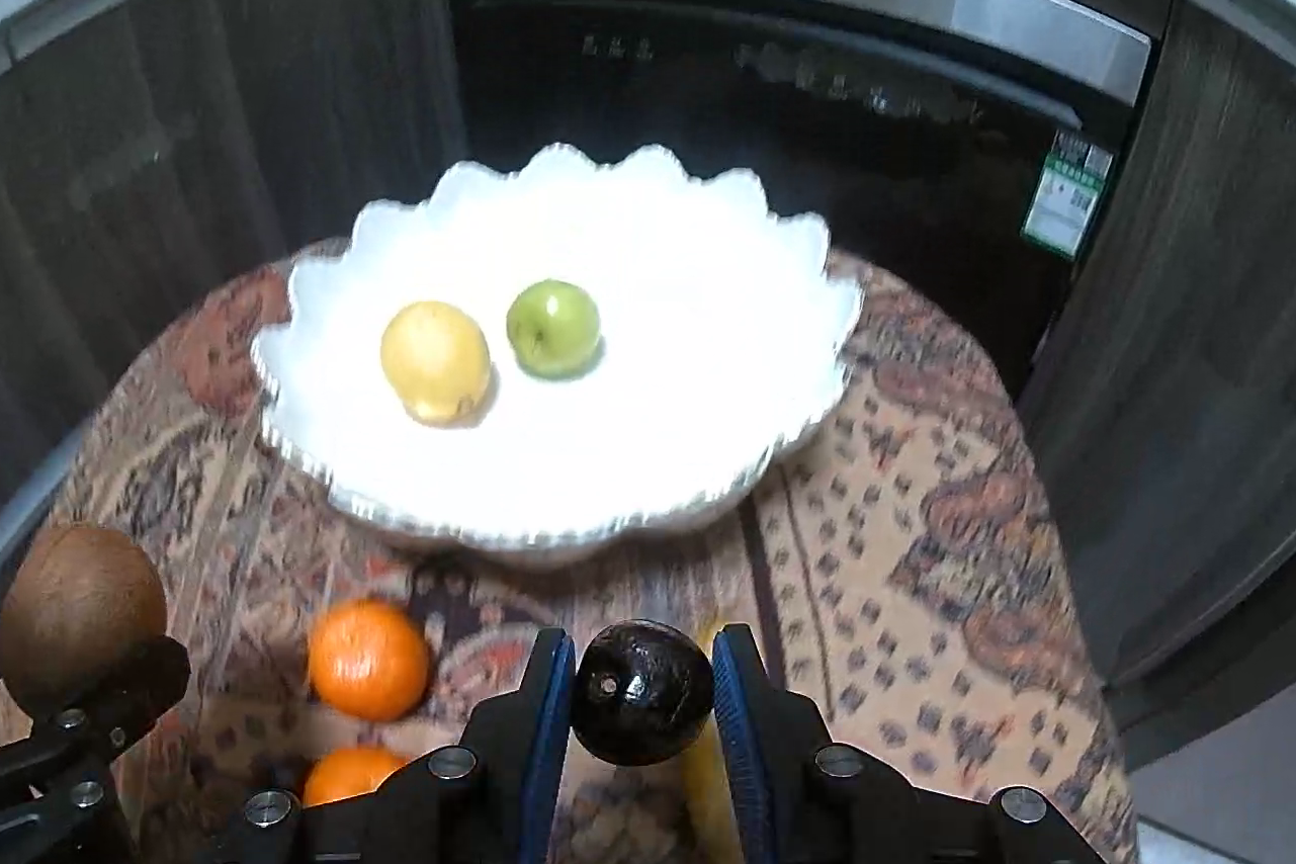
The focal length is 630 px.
Would pushing the kiwi toward the dark round fruit seen at (x=640, y=699) send it rightward in this image? -> yes
Ignoring the half of the frame that the yellow lemon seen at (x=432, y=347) is in, which half remains to look at, right or left? -> right
To place a cup beside the kiwi on the side away from the green apple, should it go left or right of the kiwi in the image? -> left
To touch the green apple, would the camera have to travel farther than the dark round fruit seen at (x=640, y=699) is from it? -> yes
To push the yellow lemon away from the dark round fruit seen at (x=640, y=699), should I put my hand on the left or right side of the yellow lemon, as seen from the camera? -> right
Which wording, farther from or closer to, turns 'the yellow lemon is ___ the lens than the dark round fruit seen at (x=640, y=699)' into an incorrect statement? -> closer to
